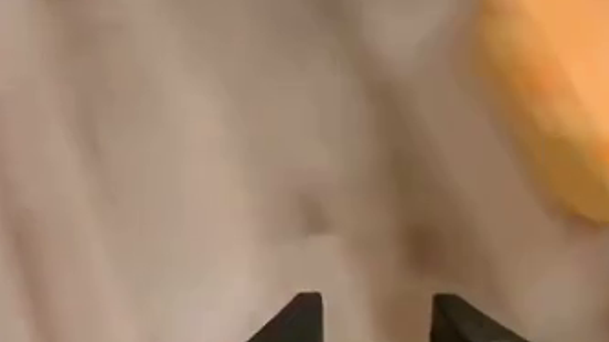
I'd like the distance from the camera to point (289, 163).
25.6 cm from the camera.
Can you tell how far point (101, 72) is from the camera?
It's about 27.0 cm away.
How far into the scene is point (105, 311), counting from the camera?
Roughly 24.6 cm from the viewpoint.
